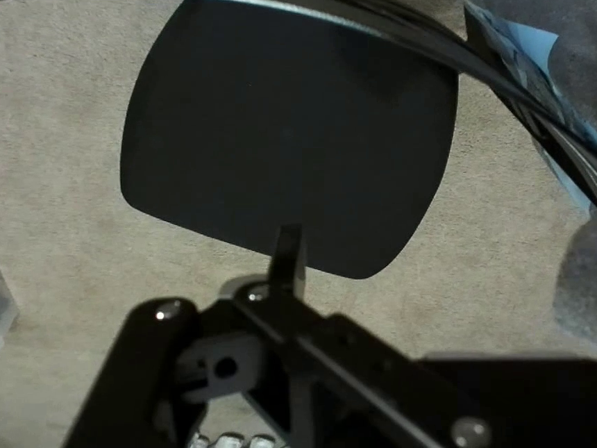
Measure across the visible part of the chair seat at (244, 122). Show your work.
Physical size ≈ 43.9 cm
Endpoints: (133, 89), (440, 180)
Size in pixels = √((440 - 133)² + (180 - 89)²) = 320 px
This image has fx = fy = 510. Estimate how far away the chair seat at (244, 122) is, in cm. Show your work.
Depth = focal length × physical size / size in pixels = 510 × 43.9 / 320 = 70.0 cm
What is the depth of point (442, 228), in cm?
140.1
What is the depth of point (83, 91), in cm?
117.8
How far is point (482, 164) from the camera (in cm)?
127.0
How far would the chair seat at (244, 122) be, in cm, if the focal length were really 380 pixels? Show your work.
Depth = focal length × physical size / size in pixels = 380 × 43.9 / 320 = 52.1 cm
